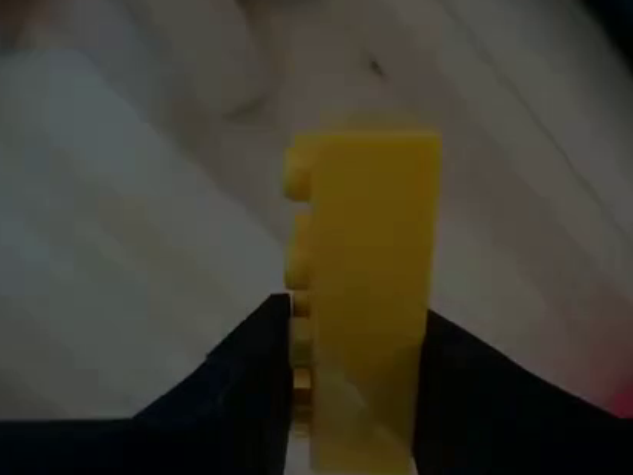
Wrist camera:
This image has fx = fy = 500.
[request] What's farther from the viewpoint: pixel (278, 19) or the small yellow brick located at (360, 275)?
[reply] Pixel (278, 19)
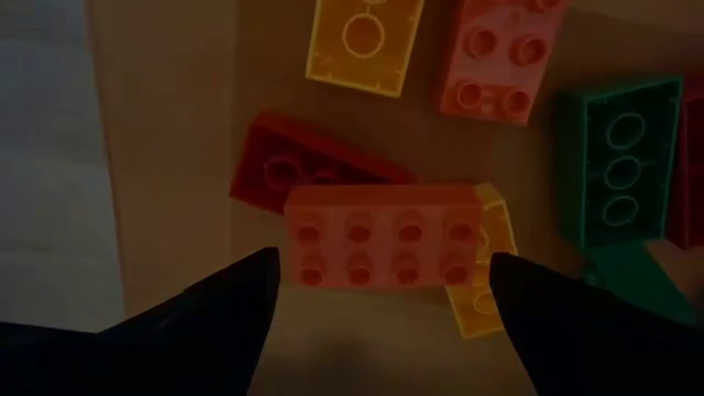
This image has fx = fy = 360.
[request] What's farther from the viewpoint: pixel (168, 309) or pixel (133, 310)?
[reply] Pixel (133, 310)
